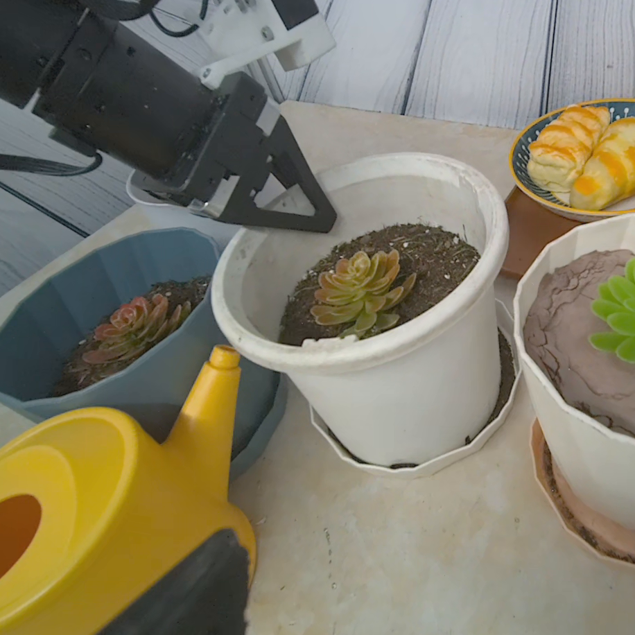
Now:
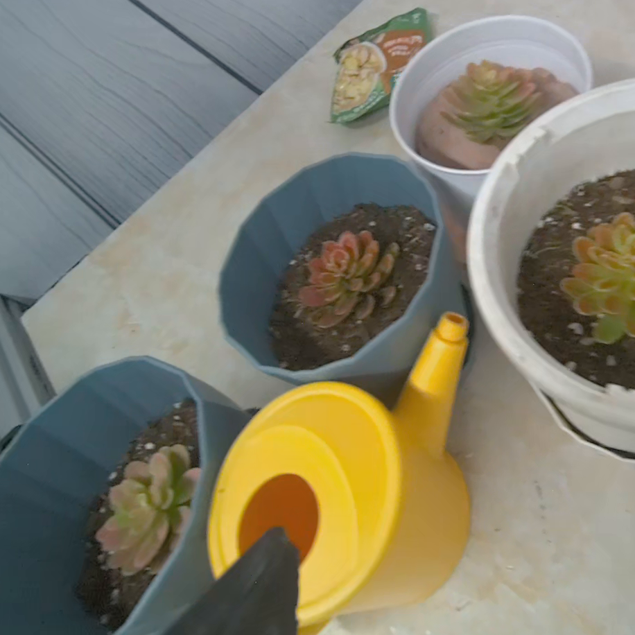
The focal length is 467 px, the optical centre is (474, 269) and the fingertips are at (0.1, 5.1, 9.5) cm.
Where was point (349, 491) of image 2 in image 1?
[75, 494]
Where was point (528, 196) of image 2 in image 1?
[285, 250]
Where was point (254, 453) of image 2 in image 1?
out of view
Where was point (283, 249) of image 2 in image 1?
[71, 330]
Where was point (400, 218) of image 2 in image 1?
[196, 286]
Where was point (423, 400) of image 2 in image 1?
[191, 426]
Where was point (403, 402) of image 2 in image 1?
[173, 434]
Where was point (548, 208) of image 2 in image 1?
[312, 264]
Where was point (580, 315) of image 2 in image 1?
[323, 327]
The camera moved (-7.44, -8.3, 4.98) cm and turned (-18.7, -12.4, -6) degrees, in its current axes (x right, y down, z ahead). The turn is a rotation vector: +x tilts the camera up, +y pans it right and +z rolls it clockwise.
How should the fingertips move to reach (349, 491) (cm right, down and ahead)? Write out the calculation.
In image 1: (75, 494)
Lens distortion: small
Without the rotation = (75, 494) rotated by (18.7, 12.4, 6) degrees = (236, 281)
Disparity in y = 281 - 491 = -210 px
Pixels from centre = 281 - 269 = 12 px
Depth = (focal length × move down - pixels from centre × move ahead) / disparity = (467 × (-8.3) - 12 × 4.98) / (-210) = (-3876.1 - 59.76) / (-210) = -3935.86 / (-210) = 18.7 cm
Right of the camera ≈ -5.0 cm
Down from the camera ≈ 8.3 cm
From the fingertips = (right, down, depth) - fingertips = (-5.0, 8.3, 18.7) - (0.1, 5.1, 9.5) = (-5.1, 3.2, 9.2) cm
Between the fingers? no
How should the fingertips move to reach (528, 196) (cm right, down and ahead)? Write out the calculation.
In image 1: (285, 250)
Lens distortion: small
Without the rotation = (285, 250) rotated by (18.7, 12.4, 6) degrees = (397, 80)
Disparity in x = 397 - 528 = -131 px
Pixels from centre = 397 - 474 = -77 px
Depth = (focal length × move right - pixels from centre × move ahead) / disparity = (467 × (-7.44) - (-77) × 4.98) / (-131) = (-3474.48 - (-383.46)) / (-131) = -3091.02 / (-131) = 23.6 cm
Right of the camera ≈ 2.7 cm
Down from the camera ≈ -3.4 cm
From the fingertips = (right, down, depth) - fingertips = (2.7, -3.4, 23.6) - (0.1, 5.1, 9.5) = (2.6, -8.5, 14.1) cm
Between the fingers? no
